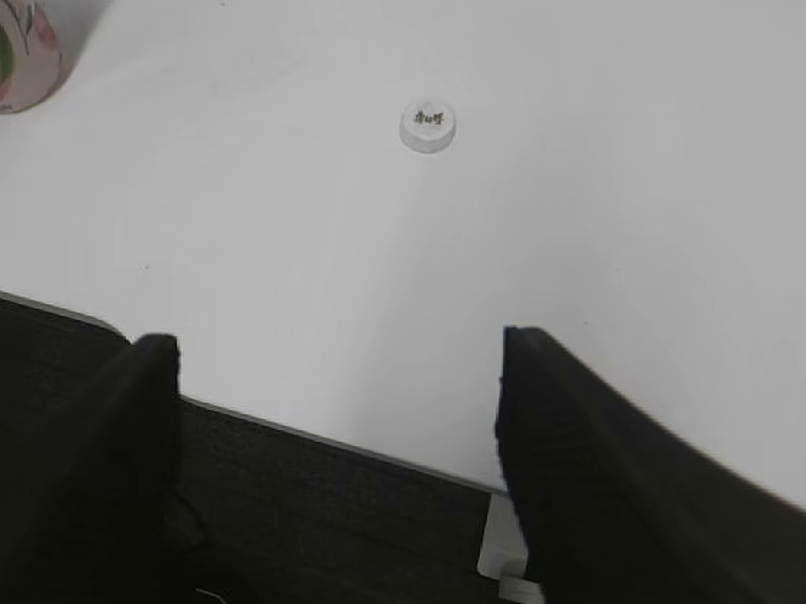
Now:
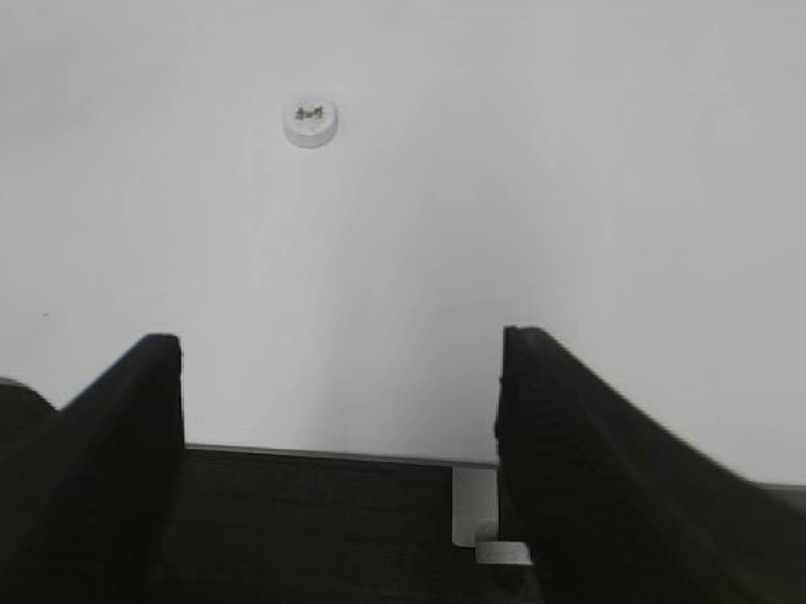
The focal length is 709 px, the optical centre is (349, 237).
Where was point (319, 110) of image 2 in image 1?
[439, 117]
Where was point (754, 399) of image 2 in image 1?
out of view
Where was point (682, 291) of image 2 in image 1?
[791, 370]
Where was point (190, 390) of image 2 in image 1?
[266, 370]
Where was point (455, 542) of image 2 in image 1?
[480, 570]
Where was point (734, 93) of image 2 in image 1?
out of view
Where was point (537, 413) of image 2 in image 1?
on the gripper
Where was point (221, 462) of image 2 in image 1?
[262, 440]
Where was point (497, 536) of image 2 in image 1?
[523, 575]
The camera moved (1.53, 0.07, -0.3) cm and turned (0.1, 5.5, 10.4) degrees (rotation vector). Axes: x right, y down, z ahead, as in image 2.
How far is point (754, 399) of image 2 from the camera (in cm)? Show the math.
Same point in image 1: out of view, so can't triangulate
Estimated depth ≈ 33.1 cm
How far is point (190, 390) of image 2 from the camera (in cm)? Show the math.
Same point in image 1: (266, 370)
Lens distortion: small
Corrected for the turn = (266, 370) rotated by (-0.1, -5.5, -10.4) degrees = (222, 392)
Shift in x = 222 - 190 = 32 px
Pixels from centre = 222 - 349 = -127 px
Depth = (focal length × move right - pixels from centre × move ahead) / shift = (709 × 1.53 - (-127) × (-0.3)) / 32 = (1084.77 - 38.1) / 32 = 1046.67 / 32 = 32.7 cm
